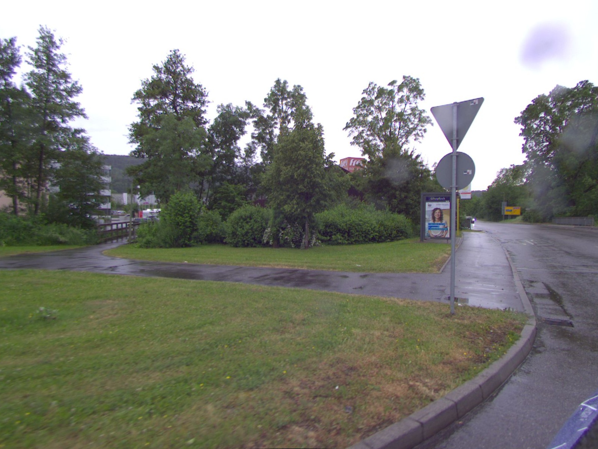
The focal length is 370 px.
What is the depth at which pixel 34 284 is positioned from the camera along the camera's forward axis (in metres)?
8.49

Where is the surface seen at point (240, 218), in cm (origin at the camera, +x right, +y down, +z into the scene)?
(-306, -31, 1943)

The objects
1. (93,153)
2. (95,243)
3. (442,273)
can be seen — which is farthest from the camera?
(93,153)

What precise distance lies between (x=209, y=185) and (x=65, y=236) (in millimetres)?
14244

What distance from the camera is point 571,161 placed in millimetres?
49070

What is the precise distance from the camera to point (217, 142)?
33132mm

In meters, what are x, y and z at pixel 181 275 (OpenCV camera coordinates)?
(-3.24, 1.35, 10.19)

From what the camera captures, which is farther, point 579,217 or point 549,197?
point 549,197

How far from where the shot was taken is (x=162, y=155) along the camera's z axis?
23.8 meters

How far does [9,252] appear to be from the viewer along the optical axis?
658 inches

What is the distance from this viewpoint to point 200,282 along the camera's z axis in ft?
28.4

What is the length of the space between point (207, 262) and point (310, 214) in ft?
24.9

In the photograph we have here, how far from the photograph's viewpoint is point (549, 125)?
54037 mm

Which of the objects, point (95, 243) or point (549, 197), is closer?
point (95, 243)

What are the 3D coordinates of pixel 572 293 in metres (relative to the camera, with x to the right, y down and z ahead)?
(5.98, 1.45, 8.22)

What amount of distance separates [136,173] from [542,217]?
2566 inches

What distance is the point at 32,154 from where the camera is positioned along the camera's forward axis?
22326mm

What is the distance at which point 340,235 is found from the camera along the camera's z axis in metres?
21.3

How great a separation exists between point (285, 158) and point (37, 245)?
14.5 metres

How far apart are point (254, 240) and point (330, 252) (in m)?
4.60

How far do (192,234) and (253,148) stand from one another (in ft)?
54.6

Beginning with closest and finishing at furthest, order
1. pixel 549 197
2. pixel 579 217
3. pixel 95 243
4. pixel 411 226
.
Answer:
1. pixel 95 243
2. pixel 411 226
3. pixel 579 217
4. pixel 549 197

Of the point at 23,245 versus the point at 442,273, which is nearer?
the point at 442,273
